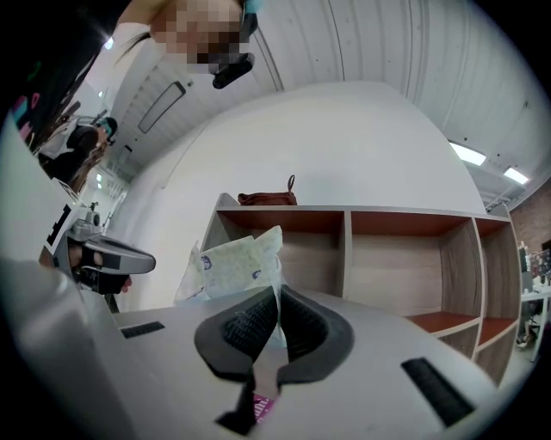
Is the spot at pixel <332, 199> more distant from the camera than 8 inches? -> Yes.
How far away from the viewer does the spot at pixel <273, 190> sit? I need it in inches. Roughly is fine. Leave out the unit. -> 18
Estimate the real-world distance between the spot at pixel <206, 246> and the spot at pixel <383, 173>. I need it in inches. Roughly is fine. Leave out the unit. -> 22
Please compare the spot at pixel <171, 293> and the spot at pixel <206, 246> and say which is nearer to the camera. -> spot at pixel <206, 246>
Looking at this photo, what's the depth of the spot at pixel <315, 140>? I need it in inches. Roughly is fine. Leave out the unit. -> 19
